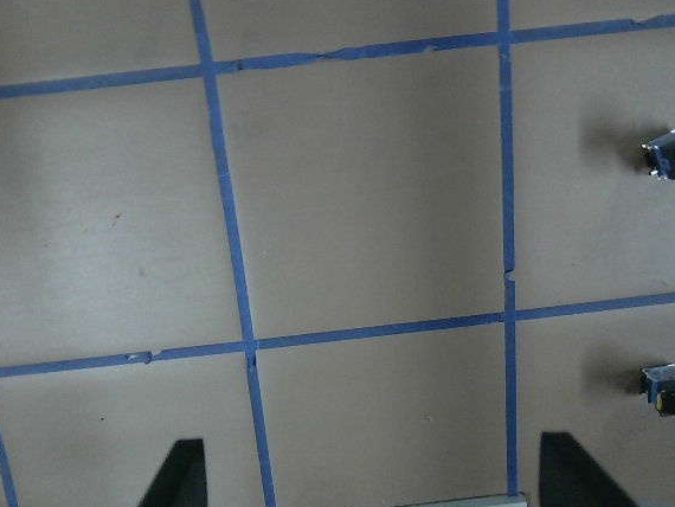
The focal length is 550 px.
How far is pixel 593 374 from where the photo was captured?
1.724 ft

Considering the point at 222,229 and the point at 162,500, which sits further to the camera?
the point at 222,229

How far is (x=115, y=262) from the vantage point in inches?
18.37

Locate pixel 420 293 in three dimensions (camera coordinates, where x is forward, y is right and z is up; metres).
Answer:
(0.493, 0.074, -0.035)

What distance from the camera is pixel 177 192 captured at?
1.492ft

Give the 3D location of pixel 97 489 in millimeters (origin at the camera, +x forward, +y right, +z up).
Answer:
(526, -231, -228)

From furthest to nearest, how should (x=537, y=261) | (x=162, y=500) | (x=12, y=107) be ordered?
(x=537, y=261) → (x=12, y=107) → (x=162, y=500)

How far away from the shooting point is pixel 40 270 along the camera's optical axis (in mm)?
465

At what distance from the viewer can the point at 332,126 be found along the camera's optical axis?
0.449 m

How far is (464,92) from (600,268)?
20.1 centimetres

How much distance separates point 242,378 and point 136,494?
6.40 inches

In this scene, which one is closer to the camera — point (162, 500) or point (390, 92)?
point (162, 500)

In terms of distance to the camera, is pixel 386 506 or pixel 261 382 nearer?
pixel 261 382

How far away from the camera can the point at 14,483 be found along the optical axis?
0.518 m

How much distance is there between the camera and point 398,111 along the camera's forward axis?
449 millimetres

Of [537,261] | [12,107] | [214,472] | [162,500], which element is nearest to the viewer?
[162,500]

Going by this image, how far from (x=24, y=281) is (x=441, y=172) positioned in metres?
0.367

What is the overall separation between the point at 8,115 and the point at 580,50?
459 mm

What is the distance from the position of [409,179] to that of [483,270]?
10.7cm

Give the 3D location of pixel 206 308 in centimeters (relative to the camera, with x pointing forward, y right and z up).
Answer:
(48.3, -11.5, -4.9)

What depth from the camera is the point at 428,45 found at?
0.436 m

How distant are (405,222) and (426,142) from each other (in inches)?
2.71

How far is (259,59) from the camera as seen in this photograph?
16.97 inches
